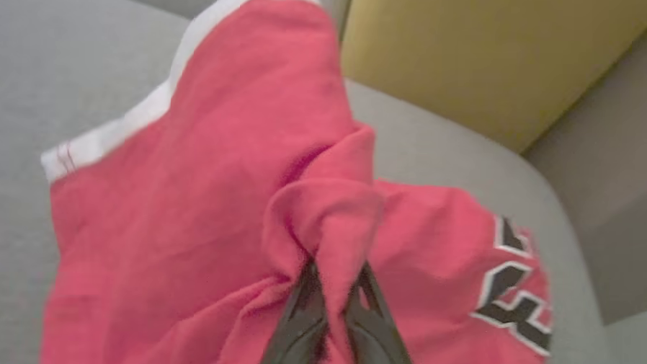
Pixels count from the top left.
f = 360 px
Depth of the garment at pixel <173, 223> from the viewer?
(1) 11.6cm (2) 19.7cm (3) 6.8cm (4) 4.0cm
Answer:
(1) 11.6cm
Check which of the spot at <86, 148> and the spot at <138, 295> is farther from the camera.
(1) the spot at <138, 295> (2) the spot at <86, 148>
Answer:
(2) the spot at <86, 148>
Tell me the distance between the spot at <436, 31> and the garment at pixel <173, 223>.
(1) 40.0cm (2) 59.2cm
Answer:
(1) 40.0cm
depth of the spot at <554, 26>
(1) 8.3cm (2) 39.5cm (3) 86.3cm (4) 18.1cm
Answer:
(2) 39.5cm
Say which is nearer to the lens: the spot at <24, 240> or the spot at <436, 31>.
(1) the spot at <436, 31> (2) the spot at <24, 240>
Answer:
(2) the spot at <24, 240>
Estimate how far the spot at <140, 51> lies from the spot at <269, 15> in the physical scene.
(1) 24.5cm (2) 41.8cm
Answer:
(1) 24.5cm
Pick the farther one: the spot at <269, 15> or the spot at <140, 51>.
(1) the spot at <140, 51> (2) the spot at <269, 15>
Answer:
(1) the spot at <140, 51>
